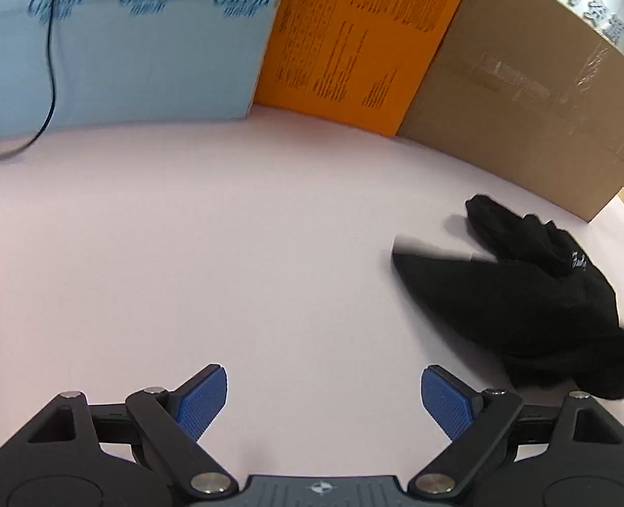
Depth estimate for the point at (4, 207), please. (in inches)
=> Roughly 9.7 inches
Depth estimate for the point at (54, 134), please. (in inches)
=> Roughly 12.5 inches
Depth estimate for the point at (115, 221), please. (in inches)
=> Roughly 10.8 inches
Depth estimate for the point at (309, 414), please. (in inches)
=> Roughly 8.7 inches
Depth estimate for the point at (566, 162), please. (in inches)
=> Roughly 18.9 inches
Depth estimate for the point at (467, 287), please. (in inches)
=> Roughly 11.9 inches
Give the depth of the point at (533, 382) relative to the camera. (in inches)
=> Roughly 10.9 inches
